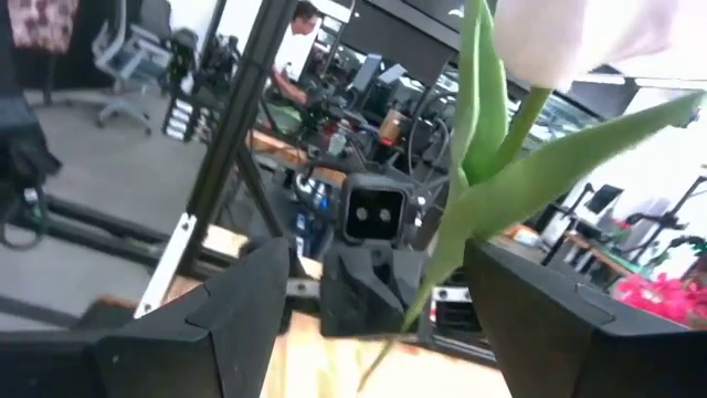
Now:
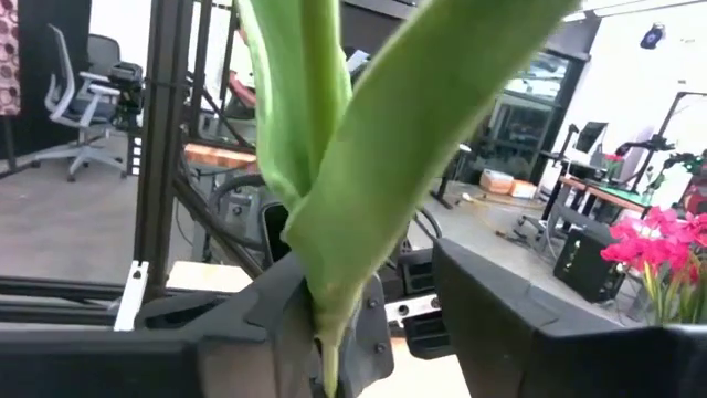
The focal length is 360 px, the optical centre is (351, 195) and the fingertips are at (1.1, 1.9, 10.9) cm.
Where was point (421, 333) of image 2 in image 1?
[449, 319]
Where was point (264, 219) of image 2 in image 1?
[349, 197]
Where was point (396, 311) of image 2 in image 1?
[438, 293]
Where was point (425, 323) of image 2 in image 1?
[454, 313]
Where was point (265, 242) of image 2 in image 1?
[343, 215]
